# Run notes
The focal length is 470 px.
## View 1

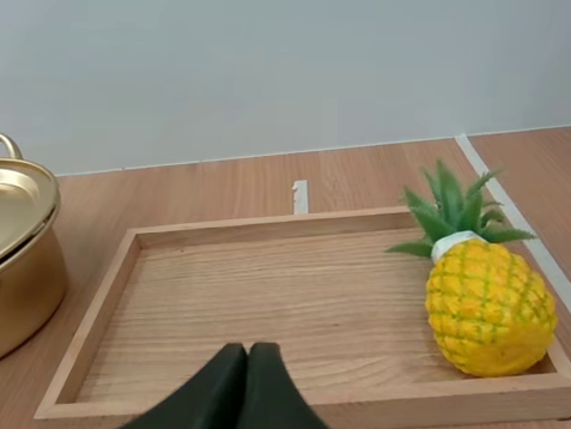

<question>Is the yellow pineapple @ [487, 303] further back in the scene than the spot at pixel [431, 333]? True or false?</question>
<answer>false</answer>
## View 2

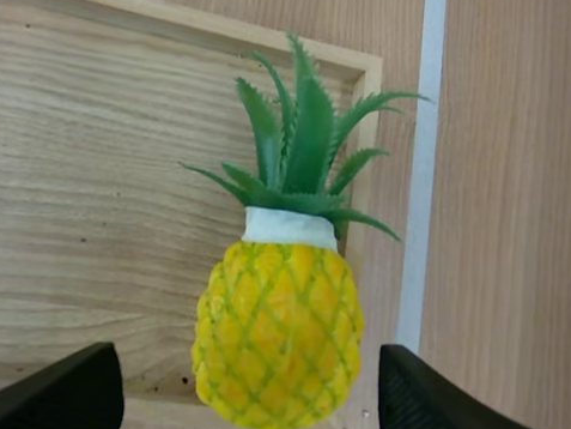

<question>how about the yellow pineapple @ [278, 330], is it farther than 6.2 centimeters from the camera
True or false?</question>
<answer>true</answer>
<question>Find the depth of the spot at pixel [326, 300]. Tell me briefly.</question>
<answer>Around 14 centimeters.</answer>
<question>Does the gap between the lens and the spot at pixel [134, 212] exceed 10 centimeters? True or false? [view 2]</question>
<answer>true</answer>
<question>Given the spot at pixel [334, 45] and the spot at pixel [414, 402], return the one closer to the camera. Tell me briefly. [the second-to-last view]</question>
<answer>The closer one is the spot at pixel [414, 402].</answer>
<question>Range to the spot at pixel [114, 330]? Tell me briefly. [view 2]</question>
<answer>It's roughly 18 centimeters from the lens.</answer>
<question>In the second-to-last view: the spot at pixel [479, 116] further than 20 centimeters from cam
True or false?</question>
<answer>true</answer>
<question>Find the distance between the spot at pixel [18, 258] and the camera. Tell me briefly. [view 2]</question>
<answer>Around 18 centimeters.</answer>
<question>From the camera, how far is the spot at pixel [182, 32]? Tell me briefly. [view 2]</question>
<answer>19 centimeters.</answer>
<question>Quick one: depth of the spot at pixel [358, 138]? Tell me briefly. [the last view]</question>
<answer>Estimated at 20 centimeters.</answer>
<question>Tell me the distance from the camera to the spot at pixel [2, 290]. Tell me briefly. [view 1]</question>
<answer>Close to 27 centimeters.</answer>
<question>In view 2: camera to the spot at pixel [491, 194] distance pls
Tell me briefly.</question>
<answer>Close to 23 centimeters.</answer>
